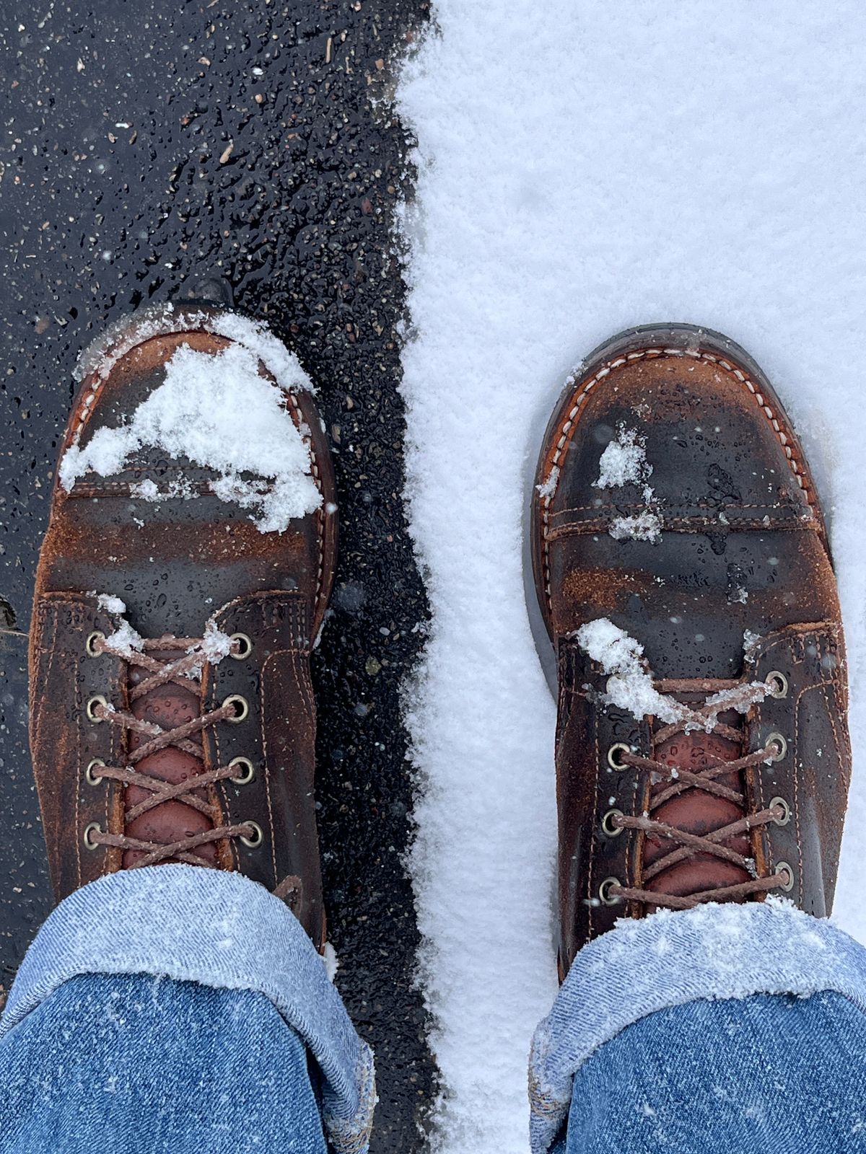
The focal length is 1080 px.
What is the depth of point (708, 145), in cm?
38.0
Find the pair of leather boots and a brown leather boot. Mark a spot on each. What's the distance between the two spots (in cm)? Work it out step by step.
Pair of leather boots: pixel (608, 611), depth ~ 38.4 cm
Brown leather boot: pixel (688, 640), depth ~ 37.7 cm
Gap in the image plane ~ 2.9 cm
Depth gap = 38.4 - 37.7 = 0.7 cm
Total distance = sqrt(gap in the image plane**2 + depth gap**2) = sqrt(2.9**2 + 0.7**2) = 3.0 cm
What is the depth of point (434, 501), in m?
0.40
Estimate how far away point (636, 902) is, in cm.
36.4
